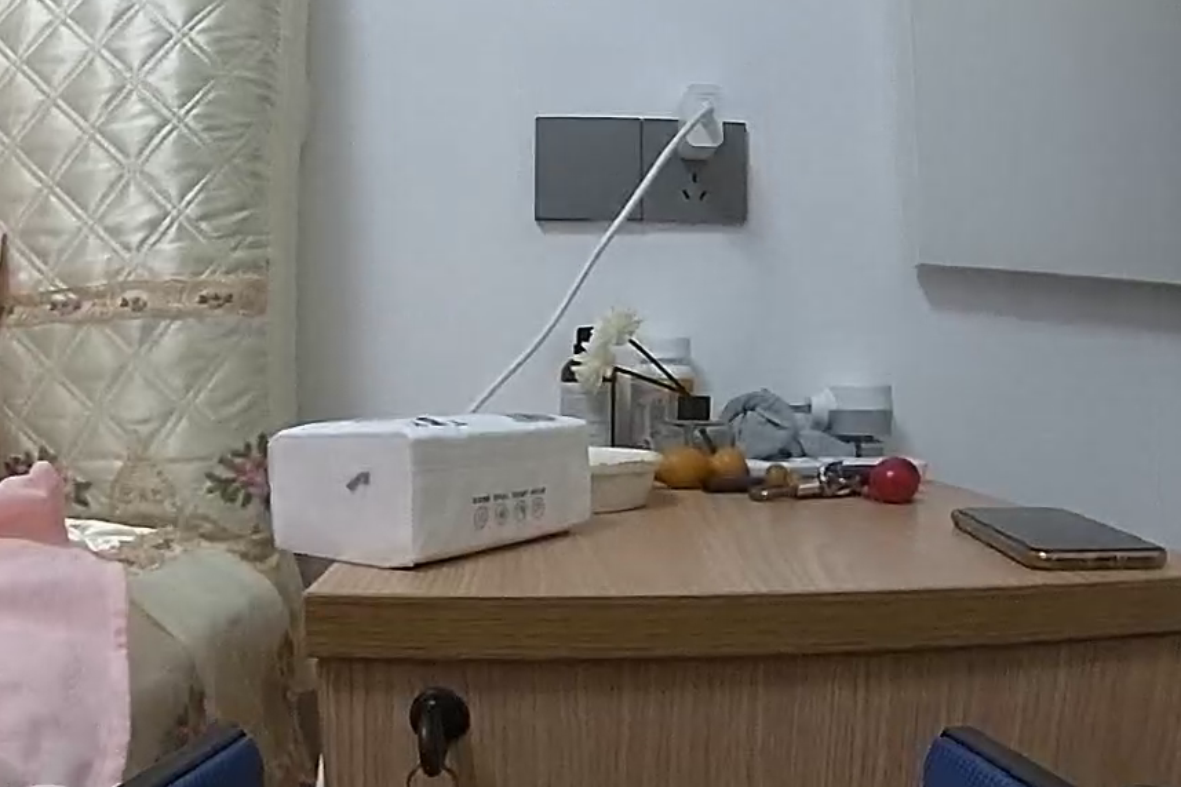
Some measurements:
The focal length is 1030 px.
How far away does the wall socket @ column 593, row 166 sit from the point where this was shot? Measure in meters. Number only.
0.785
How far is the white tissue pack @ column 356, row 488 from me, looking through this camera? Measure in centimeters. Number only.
41.3
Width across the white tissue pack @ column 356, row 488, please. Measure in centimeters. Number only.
5.8
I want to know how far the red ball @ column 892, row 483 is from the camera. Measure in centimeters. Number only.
62.2
